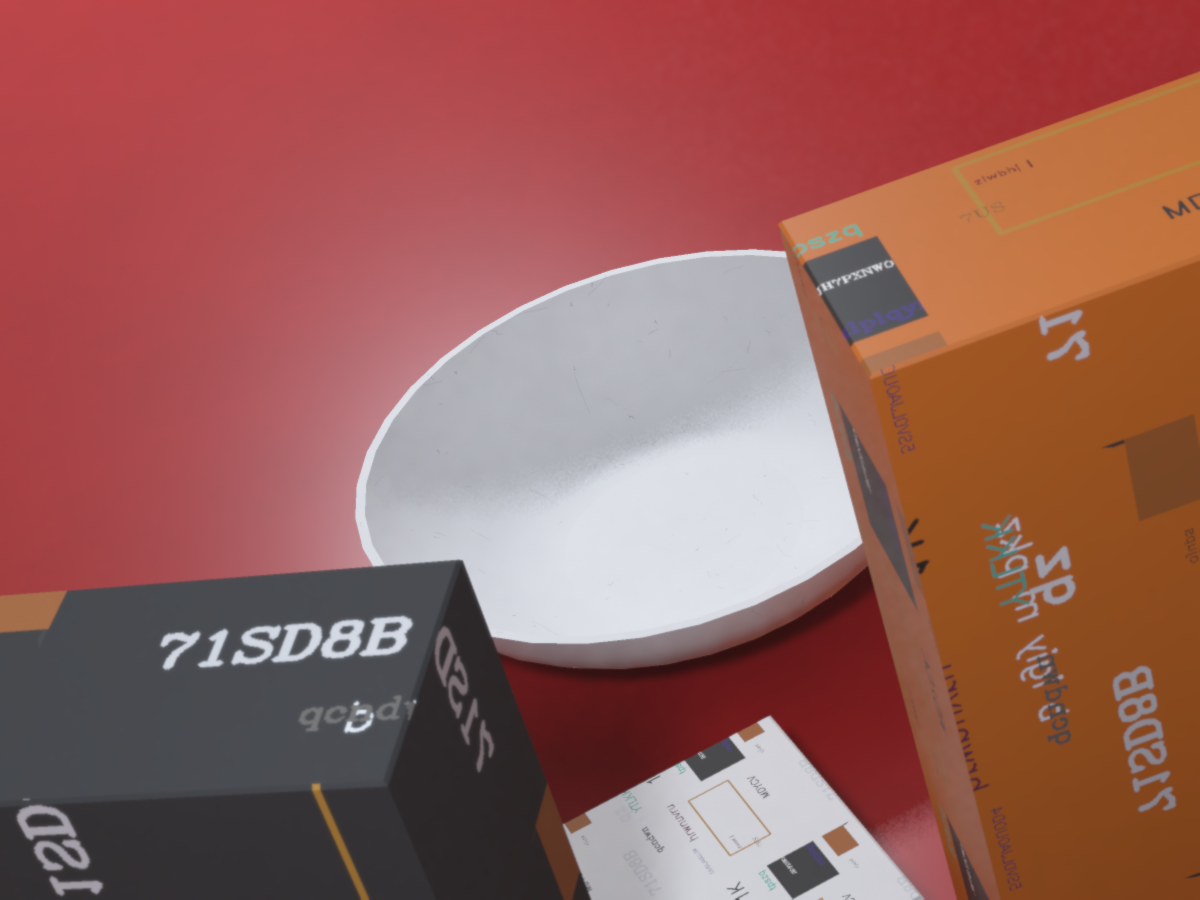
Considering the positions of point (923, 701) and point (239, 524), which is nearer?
point (923, 701)

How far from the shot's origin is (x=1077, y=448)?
552mm

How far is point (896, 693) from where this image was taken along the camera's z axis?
0.781m

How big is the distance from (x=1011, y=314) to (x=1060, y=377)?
0.057 ft

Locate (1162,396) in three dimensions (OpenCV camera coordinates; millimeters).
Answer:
(112, -11, 550)

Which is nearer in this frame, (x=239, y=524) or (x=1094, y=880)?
(x=1094, y=880)

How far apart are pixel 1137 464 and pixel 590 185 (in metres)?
0.506

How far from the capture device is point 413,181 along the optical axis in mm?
1077

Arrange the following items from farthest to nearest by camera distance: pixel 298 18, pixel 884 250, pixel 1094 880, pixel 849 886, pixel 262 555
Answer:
pixel 298 18
pixel 262 555
pixel 849 886
pixel 1094 880
pixel 884 250

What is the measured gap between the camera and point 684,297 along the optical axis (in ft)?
2.966

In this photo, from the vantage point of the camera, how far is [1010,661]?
57.9cm

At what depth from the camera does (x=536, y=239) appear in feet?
3.347

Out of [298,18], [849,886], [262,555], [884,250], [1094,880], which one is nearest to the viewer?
[884,250]

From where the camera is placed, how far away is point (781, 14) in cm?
110.5

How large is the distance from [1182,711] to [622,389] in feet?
1.104

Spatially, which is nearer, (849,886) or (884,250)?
(884,250)

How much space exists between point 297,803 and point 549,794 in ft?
0.287

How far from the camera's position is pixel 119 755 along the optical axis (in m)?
0.516

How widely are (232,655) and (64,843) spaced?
0.047 meters

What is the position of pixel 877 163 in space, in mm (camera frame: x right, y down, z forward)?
(100, -103, 1001)

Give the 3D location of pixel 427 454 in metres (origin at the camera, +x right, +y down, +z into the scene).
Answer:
(-0.055, 0.001, 0.878)

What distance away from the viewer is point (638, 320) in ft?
2.976

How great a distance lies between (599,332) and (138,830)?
419 mm
